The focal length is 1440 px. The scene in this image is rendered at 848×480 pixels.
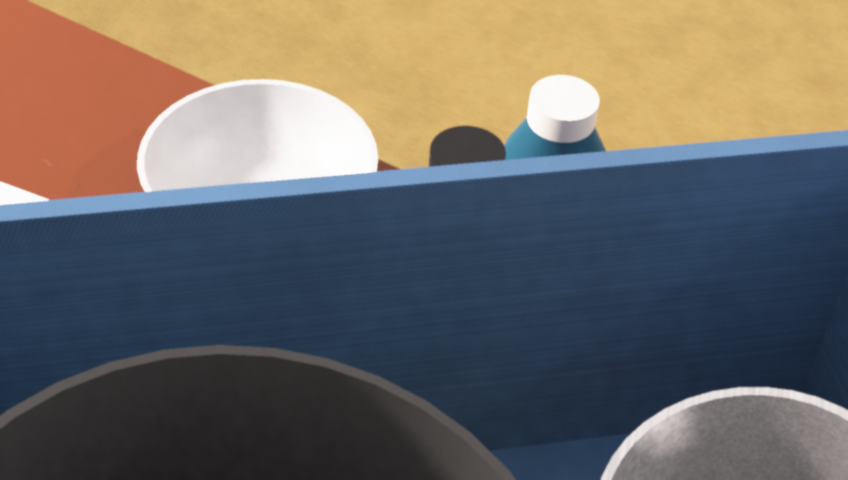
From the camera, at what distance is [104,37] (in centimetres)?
82.1

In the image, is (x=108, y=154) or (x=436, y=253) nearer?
(x=436, y=253)

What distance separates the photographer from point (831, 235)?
56.7cm

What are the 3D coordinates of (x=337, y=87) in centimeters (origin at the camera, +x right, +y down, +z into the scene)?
(-10.8, -19.0, 180.1)

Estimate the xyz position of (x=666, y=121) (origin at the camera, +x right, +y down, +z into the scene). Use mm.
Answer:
(300, -147, 1787)

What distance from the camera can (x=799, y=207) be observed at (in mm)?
551

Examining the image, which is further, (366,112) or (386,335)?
(366,112)

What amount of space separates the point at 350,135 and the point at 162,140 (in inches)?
3.73

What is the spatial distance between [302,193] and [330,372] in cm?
11.9

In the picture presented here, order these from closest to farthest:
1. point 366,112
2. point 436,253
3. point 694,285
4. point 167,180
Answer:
point 436,253, point 694,285, point 167,180, point 366,112

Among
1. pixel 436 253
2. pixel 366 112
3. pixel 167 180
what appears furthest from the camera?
pixel 366 112

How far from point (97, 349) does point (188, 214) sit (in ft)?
0.251

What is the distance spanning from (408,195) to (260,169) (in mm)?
251

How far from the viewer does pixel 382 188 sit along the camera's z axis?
0.504m

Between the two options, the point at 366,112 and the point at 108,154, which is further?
the point at 366,112

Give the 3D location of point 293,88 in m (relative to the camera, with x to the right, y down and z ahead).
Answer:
(-0.068, -0.078, 0.748)

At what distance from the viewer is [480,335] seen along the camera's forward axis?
57.3 centimetres

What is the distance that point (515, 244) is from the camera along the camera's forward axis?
538mm

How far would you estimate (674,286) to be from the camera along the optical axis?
0.573 m

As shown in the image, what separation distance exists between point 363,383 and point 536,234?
160 millimetres

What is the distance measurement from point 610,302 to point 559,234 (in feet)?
0.163

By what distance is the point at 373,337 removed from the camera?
562mm

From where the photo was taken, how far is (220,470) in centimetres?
43.0
